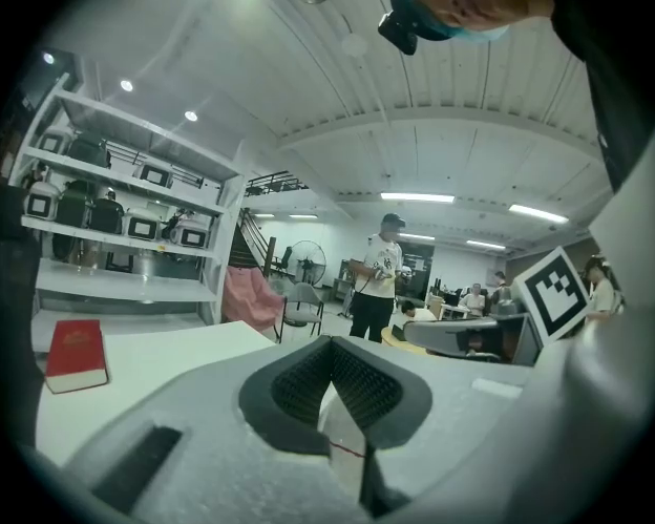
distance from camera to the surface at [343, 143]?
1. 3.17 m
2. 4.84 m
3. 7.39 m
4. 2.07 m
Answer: 4. 2.07 m
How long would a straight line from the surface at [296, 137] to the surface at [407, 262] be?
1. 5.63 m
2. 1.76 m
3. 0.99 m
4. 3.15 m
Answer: 1. 5.63 m
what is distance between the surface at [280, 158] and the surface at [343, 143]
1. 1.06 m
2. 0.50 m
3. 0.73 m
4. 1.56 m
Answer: 1. 1.06 m
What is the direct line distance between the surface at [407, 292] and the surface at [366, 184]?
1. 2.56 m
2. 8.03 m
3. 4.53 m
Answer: 3. 4.53 m
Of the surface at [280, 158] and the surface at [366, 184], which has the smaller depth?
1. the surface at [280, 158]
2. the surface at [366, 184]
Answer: 1. the surface at [280, 158]
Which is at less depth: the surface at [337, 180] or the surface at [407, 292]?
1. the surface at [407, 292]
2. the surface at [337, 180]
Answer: 2. the surface at [337, 180]
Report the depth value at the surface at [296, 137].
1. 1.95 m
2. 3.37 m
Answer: 1. 1.95 m
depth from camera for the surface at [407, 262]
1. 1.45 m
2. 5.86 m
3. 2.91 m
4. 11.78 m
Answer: 2. 5.86 m
